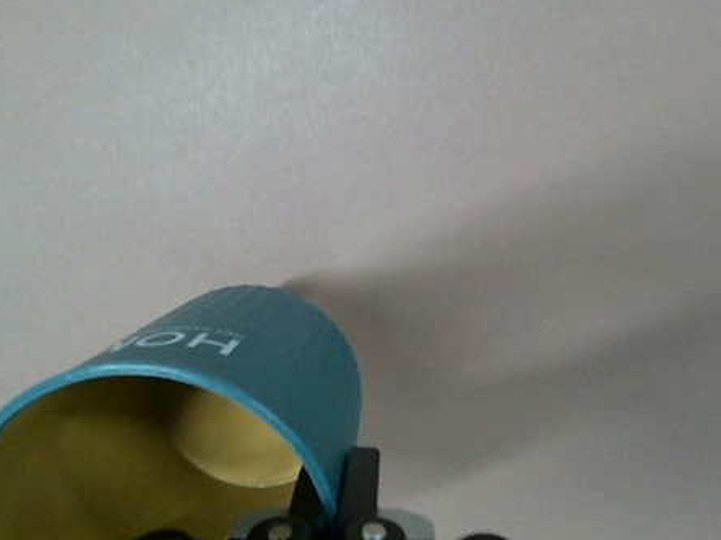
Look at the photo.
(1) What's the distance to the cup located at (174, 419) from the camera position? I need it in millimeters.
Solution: Depth: 229 mm.
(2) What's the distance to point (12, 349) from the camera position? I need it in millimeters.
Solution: Depth: 286 mm.
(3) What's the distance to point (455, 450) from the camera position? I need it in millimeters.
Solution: Depth: 267 mm.
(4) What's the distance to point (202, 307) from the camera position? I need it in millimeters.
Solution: Depth: 180 mm.
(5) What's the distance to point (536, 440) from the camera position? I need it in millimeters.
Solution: Depth: 262 mm.
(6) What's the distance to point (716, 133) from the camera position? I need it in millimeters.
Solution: Depth: 228 mm.
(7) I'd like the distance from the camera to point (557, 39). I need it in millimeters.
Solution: About 229 mm.
